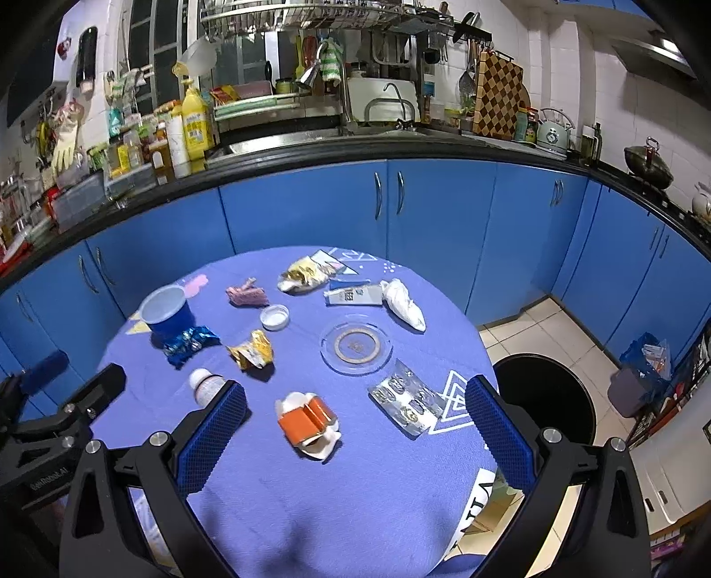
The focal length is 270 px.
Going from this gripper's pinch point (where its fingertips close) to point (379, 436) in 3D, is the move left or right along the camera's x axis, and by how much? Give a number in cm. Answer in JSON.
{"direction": "right", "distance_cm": 2.2}

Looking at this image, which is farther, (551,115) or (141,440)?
(551,115)

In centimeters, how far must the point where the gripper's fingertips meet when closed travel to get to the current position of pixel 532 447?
8.7

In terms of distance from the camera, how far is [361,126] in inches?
34.32

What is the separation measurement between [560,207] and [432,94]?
2.383 ft

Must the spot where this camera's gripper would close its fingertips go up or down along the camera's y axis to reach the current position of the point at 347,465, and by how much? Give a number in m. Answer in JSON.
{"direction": "down", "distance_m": 0.112}

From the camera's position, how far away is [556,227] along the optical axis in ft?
2.992

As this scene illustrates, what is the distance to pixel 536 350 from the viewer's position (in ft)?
3.323

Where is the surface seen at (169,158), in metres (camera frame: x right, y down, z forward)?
(-0.613, -0.473, 0.651)

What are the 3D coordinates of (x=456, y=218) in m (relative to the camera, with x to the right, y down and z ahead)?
(0.288, -0.237, 0.714)

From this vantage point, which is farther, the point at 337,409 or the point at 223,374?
the point at 223,374

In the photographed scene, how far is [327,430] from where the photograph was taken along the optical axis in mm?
223

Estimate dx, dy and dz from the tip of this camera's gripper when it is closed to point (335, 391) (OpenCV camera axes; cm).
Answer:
(-2.3, 5.9, 15.2)

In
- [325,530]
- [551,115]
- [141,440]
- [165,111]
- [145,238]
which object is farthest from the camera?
[551,115]

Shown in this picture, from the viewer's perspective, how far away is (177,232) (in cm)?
47.8

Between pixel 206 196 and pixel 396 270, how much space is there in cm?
40.3

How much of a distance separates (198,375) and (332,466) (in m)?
0.166

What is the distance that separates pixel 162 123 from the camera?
61.7 centimetres

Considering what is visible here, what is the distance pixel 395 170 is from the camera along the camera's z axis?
57.1 cm

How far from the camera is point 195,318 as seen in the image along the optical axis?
370mm

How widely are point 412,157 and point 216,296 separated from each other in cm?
51.4

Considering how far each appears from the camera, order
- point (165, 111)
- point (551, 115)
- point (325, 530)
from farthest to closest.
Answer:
point (551, 115) > point (165, 111) > point (325, 530)

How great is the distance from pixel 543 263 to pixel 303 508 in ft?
4.231

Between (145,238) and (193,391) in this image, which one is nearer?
(193,391)

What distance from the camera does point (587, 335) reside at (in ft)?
3.404

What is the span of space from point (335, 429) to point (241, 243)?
466 mm

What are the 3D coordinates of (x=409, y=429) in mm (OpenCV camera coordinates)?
(53, 124, 240)
